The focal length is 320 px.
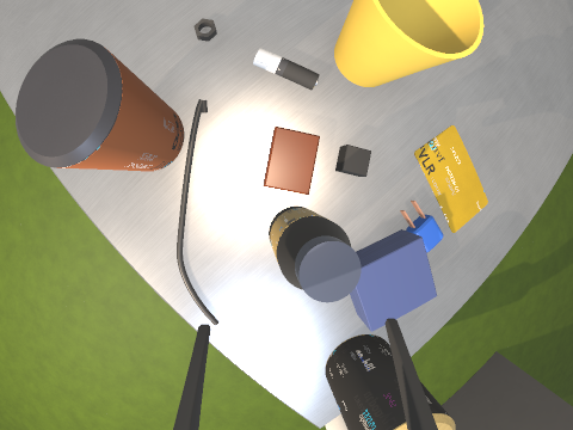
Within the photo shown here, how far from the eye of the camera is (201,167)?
232 mm

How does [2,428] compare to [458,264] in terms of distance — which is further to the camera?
[2,428]

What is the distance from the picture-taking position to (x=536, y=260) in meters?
1.099

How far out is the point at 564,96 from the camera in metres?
0.272

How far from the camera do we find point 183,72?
22.0cm

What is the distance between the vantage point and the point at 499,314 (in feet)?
3.607

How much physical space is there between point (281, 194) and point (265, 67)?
0.098 metres

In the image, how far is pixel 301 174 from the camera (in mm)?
225

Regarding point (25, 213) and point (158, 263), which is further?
point (25, 213)

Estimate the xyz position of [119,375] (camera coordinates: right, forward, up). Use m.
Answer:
(-0.594, 0.923, -0.579)

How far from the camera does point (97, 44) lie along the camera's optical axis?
0.094 m

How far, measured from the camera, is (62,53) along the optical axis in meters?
0.089

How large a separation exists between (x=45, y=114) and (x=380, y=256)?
219 mm

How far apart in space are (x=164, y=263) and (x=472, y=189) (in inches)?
11.07

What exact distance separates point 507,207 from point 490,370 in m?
1.248

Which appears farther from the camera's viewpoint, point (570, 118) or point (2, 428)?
point (2, 428)

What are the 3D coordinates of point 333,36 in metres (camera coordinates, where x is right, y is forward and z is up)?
(0.040, 0.232, 0.148)
